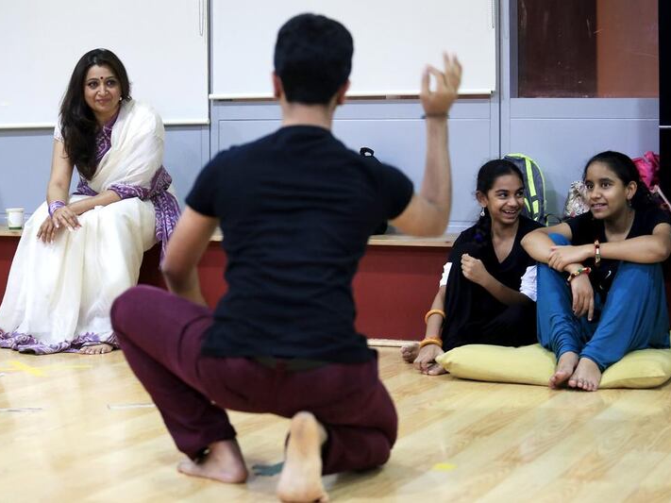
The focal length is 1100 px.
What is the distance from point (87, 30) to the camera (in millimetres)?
5263

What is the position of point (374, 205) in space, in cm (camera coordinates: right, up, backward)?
(7, 9, -212)

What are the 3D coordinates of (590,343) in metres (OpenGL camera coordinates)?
(0.81, -0.29, -3.52)

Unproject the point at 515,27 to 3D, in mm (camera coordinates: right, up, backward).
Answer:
(761, 944, -4654)

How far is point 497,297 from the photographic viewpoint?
3.79m

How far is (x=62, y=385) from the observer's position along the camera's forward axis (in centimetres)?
355

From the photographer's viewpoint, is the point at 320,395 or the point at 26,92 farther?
the point at 26,92

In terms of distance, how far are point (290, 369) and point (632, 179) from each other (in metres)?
1.96

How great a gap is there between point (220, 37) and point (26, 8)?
1.07 m

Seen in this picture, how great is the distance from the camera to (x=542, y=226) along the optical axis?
3.98 metres

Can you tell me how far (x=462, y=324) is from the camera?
382cm

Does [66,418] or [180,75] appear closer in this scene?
[66,418]

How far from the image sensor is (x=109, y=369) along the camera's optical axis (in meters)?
3.86

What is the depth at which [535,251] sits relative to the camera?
3.63 m

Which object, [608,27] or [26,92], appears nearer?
[608,27]

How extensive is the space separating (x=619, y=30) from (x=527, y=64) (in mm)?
397

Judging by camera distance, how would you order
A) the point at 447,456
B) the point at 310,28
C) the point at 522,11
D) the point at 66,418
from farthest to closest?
the point at 522,11 > the point at 66,418 > the point at 447,456 > the point at 310,28

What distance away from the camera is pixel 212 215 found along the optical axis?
2.17m

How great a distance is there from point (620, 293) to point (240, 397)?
178cm

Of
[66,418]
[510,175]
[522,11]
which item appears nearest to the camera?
[66,418]

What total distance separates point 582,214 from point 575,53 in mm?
1074

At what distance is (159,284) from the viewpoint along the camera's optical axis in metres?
4.82

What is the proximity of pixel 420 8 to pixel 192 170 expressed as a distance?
1.29 metres
